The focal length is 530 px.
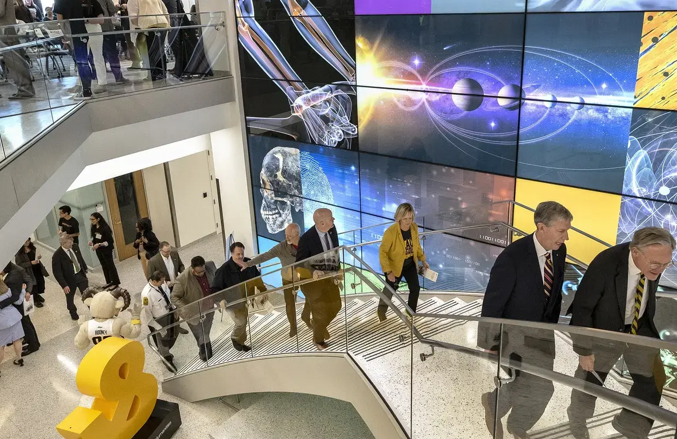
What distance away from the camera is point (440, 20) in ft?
22.7

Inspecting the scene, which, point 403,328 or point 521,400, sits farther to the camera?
point 403,328

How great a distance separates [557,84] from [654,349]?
4601 millimetres

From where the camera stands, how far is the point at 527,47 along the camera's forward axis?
6.32 m

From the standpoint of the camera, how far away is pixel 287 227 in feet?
23.1

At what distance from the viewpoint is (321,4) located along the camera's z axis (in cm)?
794

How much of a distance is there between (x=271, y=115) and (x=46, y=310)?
562 cm

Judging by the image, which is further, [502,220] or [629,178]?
[502,220]

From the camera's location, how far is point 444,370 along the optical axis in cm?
378

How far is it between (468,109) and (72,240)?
721 centimetres

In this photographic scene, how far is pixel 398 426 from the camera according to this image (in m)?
4.19

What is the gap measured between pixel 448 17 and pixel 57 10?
19.2 feet

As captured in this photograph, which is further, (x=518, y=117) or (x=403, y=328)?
(x=518, y=117)

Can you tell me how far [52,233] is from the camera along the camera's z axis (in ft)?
44.4

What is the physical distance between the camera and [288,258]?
7261mm

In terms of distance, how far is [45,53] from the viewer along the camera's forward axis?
6.51 meters

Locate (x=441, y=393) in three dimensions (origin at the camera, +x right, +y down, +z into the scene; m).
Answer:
(0.73, 1.19, 3.87)

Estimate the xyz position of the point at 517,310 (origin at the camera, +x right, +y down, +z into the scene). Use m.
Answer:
(1.12, 0.54, 3.36)

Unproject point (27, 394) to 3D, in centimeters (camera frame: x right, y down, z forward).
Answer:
(-434, 237, 786)

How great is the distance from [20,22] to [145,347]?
5.33 meters

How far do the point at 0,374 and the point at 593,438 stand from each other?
27.7ft

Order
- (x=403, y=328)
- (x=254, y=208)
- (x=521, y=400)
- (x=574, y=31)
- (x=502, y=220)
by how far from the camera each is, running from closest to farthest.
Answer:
1. (x=521, y=400)
2. (x=403, y=328)
3. (x=574, y=31)
4. (x=502, y=220)
5. (x=254, y=208)

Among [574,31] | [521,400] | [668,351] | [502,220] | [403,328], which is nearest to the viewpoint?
[668,351]
